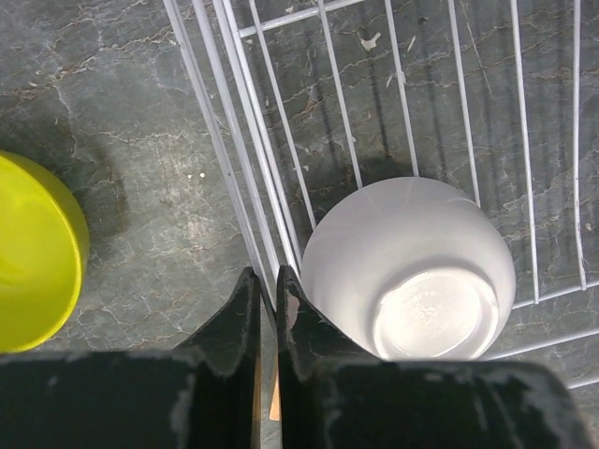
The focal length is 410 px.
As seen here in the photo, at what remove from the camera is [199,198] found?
23.7 centimetres

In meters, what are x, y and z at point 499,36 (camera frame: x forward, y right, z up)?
(0.225, 0.108, 0.103)

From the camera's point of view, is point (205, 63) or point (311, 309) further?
point (205, 63)

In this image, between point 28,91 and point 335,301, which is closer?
point 335,301

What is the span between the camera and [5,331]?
0.211 metres

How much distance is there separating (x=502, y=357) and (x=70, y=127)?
0.320m

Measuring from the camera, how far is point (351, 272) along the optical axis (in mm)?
185

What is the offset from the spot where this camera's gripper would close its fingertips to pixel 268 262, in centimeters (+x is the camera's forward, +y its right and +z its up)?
(10.6, -0.9, -0.5)

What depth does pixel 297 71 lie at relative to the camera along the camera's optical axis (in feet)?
0.724

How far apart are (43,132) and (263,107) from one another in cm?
12.4

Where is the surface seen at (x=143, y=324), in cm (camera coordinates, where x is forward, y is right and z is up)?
(26.0, -10.3, -6.6)

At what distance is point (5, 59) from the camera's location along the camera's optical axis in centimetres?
20.4

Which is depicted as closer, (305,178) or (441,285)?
(441,285)

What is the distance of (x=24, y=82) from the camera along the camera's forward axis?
208 mm

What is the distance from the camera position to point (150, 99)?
8.56 inches

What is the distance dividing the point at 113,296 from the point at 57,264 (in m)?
0.039

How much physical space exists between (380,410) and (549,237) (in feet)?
0.923

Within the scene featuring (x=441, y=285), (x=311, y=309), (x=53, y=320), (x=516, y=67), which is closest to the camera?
(x=311, y=309)

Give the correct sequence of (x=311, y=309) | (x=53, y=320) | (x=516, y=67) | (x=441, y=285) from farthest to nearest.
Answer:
(x=516, y=67) > (x=53, y=320) > (x=441, y=285) > (x=311, y=309)

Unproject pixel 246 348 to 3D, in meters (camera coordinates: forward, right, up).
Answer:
(0.079, -0.010, -0.024)

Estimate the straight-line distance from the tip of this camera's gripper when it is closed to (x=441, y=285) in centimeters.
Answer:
7.7

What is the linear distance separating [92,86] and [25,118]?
42mm

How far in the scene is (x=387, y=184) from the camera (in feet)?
0.669

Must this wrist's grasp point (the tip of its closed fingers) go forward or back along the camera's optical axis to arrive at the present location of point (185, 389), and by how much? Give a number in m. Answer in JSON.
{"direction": "back", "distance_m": 0.117}

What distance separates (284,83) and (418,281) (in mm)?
126

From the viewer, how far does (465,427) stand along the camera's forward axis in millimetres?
31

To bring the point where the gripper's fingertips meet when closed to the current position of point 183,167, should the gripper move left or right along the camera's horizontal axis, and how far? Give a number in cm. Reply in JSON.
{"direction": "left", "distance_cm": 5.6}
